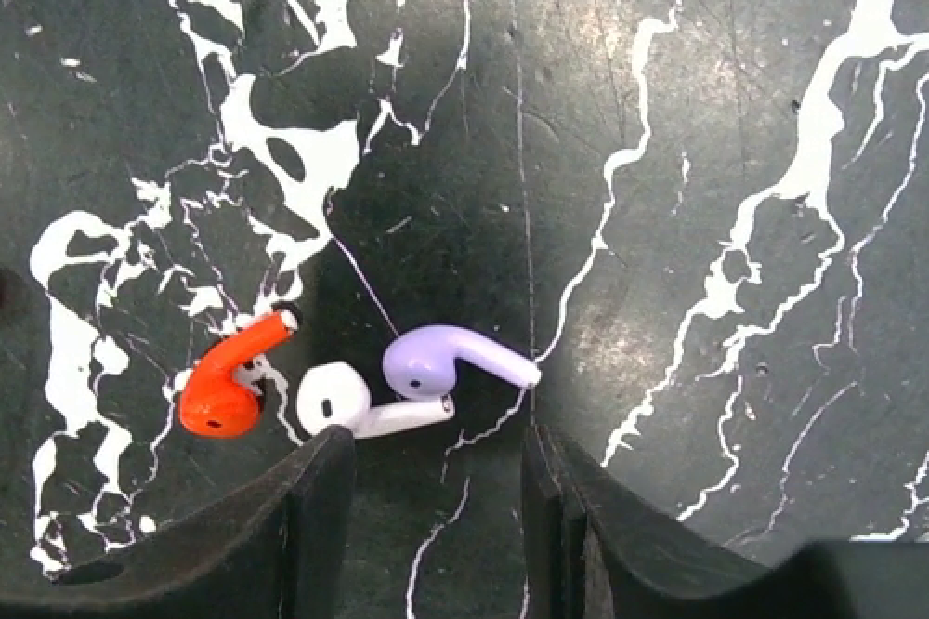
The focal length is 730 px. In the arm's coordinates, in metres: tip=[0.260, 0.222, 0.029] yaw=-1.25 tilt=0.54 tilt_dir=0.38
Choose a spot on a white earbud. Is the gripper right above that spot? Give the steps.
White earbud: at (333, 391)
Going straight down, the gripper lands at: (440, 417)
Gap right in the image ~ -0.022 m
Gap up in the image ~ 0.007 m
Image right, in the arm's axes = (cos(yaw), sin(yaw)) = (cos(-1.25), sin(-1.25)) = (0.315, -0.949)
Image up, in the arm's axes = (-sin(yaw), cos(yaw)) = (0.949, 0.315)
Move = gap right * image right + gap up * image up = -0.022 * (0.315, -0.949) + 0.007 * (0.949, 0.315) = (0.000, 0.023) m
Target = tip + move = (0.260, 0.222) + (0.000, 0.023) = (0.260, 0.245) m
Length of the move = sqrt(0.000**2 + 0.023**2) = 0.023 m
Lined up (within 0.02 m)? 0.023 >= 0.02, so no
